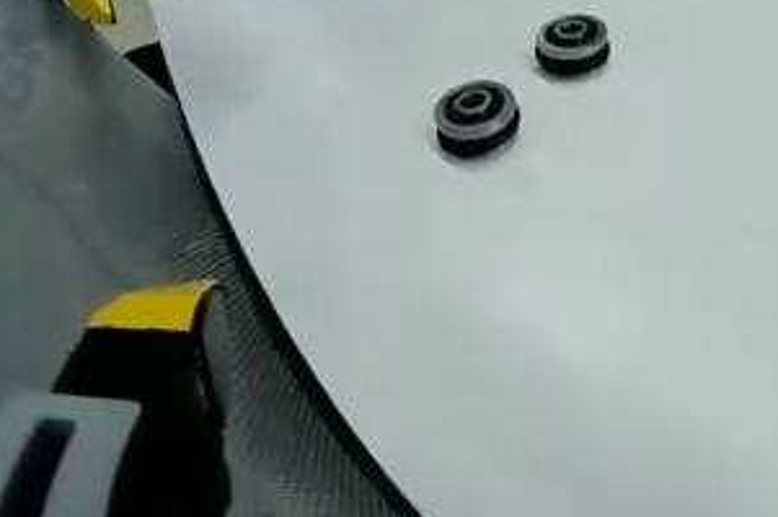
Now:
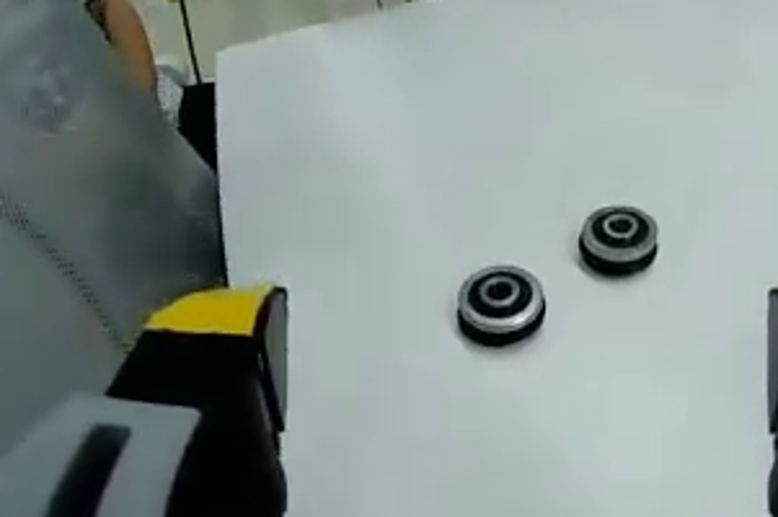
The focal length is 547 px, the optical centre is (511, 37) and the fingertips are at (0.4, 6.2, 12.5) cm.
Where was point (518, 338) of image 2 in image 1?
[496, 144]
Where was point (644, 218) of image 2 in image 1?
[592, 20]
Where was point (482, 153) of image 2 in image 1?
[423, 8]
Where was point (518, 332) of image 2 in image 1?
[495, 137]
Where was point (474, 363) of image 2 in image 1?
[458, 176]
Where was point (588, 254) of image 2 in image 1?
[545, 59]
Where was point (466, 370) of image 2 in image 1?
[455, 183]
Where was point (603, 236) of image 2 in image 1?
[556, 40]
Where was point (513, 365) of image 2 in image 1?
[495, 172]
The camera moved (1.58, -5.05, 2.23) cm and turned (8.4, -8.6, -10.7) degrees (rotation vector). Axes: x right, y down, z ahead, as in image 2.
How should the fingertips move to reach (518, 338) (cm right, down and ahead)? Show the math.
In image 1: (496, 144)
Lens distortion: too large to triangulate
Estimated depth ≈ 23.1 cm
Right of the camera ≈ 0.3 cm
Down from the camera ≈ 14.3 cm
Offset = (right, down, depth) − fingertips = (0.3, 14.3, 23.1) − (0.4, 6.2, 12.5) = (-0.1, 8.1, 10.6) cm
Between the fingers? no
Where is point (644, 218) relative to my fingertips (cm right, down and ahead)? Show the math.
In image 1: (592, 20)
Lens distortion: too large to triangulate
Estimated depth ≈ 28.5 cm
Right of the camera ≈ 7.4 cm
Down from the camera ≈ 10.0 cm
Offset = (right, down, depth) − fingertips = (7.4, 10.0, 28.5) − (0.4, 6.2, 12.5) = (7.0, 3.8, 16.0) cm
Between the fingers? no
